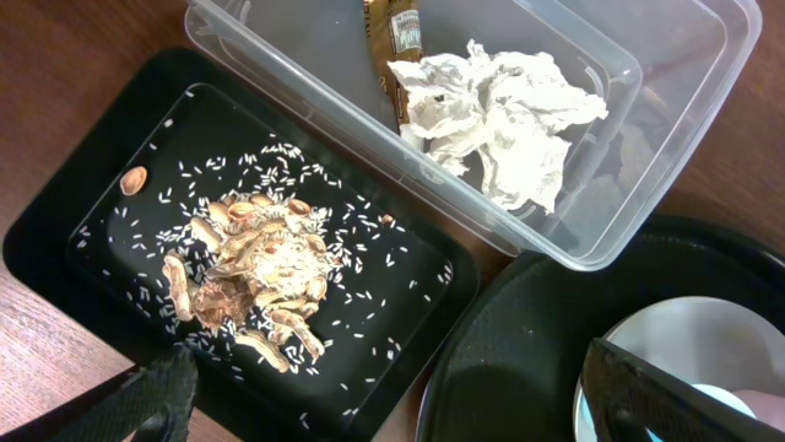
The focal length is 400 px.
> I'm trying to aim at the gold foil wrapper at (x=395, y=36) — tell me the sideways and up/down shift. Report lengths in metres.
0.002 to the right / 0.067 up
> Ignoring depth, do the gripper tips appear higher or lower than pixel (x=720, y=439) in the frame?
higher
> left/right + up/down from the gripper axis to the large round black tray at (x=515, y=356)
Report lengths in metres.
0.095 to the right / 0.156 down
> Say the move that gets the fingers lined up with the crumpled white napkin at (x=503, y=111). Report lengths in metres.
0.079 to the right / 0.018 up
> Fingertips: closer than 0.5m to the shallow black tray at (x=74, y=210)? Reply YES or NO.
YES
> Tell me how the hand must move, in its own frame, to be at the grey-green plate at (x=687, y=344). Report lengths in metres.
0.234 to the right / 0.152 down / 0.168 forward
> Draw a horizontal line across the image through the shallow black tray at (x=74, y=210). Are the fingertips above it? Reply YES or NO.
NO
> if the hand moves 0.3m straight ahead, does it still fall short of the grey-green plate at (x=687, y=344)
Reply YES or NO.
NO
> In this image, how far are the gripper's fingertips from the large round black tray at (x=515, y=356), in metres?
0.243
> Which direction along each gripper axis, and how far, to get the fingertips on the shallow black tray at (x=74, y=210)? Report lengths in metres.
0.228 to the left / 0.044 down / 0.186 forward
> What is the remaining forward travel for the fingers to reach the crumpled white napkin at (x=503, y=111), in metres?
0.221
